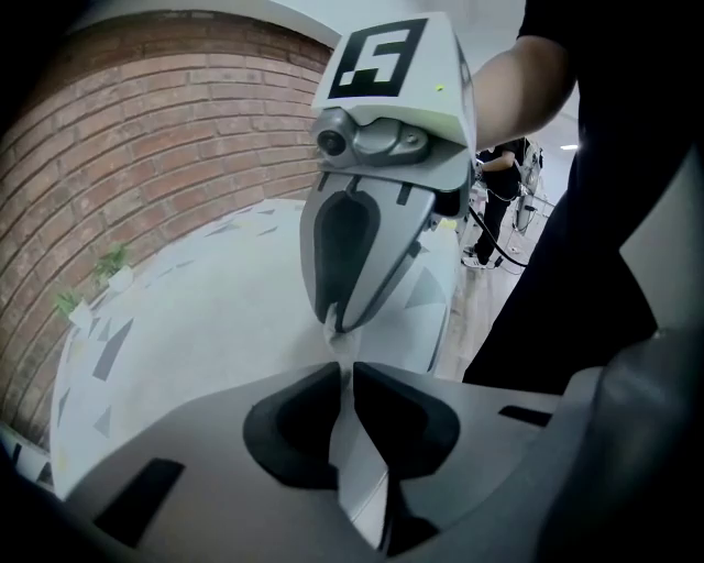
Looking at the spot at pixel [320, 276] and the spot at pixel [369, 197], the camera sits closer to the spot at pixel [369, 197].
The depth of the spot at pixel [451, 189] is 2.5 in.
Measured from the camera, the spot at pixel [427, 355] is 4.6 in away.
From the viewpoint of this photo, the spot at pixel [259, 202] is 20.4 in away.
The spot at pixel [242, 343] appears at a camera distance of 5.0 in.
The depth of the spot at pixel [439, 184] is 2.6 in.
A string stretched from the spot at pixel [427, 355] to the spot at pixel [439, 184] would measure 4.7 in.
